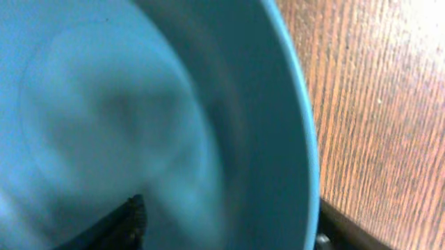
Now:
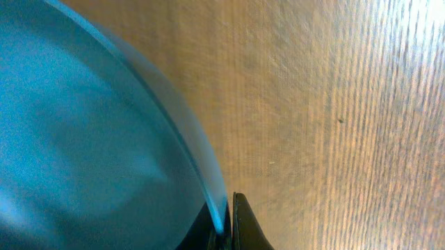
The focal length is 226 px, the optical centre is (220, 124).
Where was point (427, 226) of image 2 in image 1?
out of view
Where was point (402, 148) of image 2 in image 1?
out of view
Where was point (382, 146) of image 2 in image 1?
out of view
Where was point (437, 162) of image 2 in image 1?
out of view
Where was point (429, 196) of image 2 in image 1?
out of view
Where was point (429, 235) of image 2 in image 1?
out of view
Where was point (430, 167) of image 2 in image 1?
out of view
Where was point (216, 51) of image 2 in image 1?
out of view
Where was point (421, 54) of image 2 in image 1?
out of view
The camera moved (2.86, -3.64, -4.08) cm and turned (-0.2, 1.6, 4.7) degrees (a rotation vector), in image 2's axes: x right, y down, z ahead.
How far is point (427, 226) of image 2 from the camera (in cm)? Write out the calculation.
Same point in image 1: out of view, so can't triangulate
Depth ~ 12.1 cm
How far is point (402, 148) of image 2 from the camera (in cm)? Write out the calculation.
Same point in image 1: out of view, so can't triangulate
Depth ~ 11.3 cm
